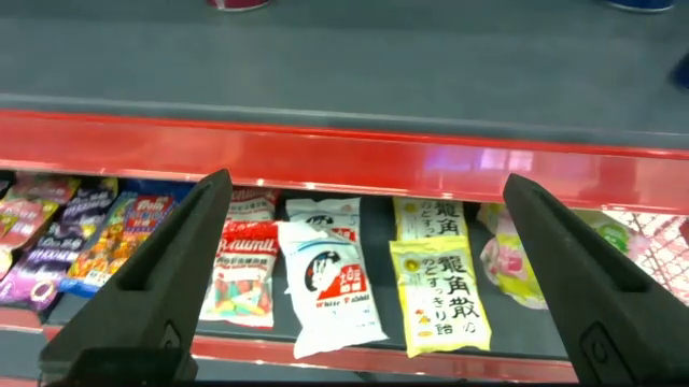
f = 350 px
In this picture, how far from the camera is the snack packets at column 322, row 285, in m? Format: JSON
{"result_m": 0.545}
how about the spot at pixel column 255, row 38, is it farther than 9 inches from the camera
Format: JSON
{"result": true}
